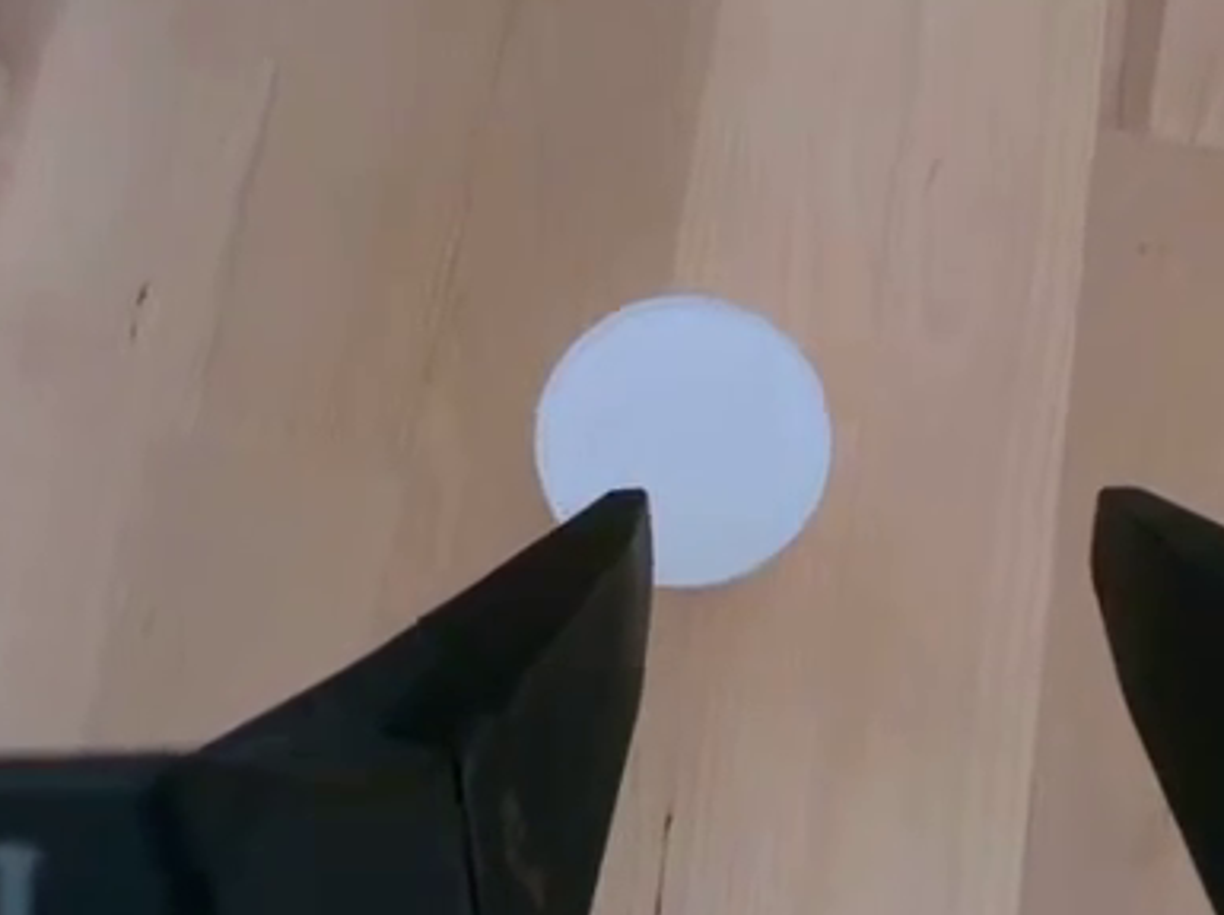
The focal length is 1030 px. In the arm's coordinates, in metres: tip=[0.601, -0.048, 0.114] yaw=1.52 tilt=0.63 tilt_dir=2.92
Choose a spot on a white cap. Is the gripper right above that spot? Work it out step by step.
White cap: at (681, 436)
Where the gripper would land: (754, 592)
Gap right in the picture ≈ -0.018 m
Gap up in the picture ≈ 0.020 m
Picture right, in the arm's axes = (cos(yaw), sin(yaw)) = (cos(1.52), sin(1.52)) = (0.051, 0.999)
Picture up, in the arm's axes = (-sin(yaw), cos(yaw)) = (-0.999, 0.051)
Move = gap right * picture right + gap up * picture up = -0.018 * (0.051, 0.999) + 0.020 * (-0.999, 0.051) = (-0.021, -0.017) m
Target = tip + move = (0.601, -0.048) + (-0.021, -0.017) = (0.580, -0.065) m
Distance to move = sqrt((-0.021)^2 + (-0.017)^2) = 0.027 m
Lined up (within 0.02 m)? 0.027 >= 0.02, so no
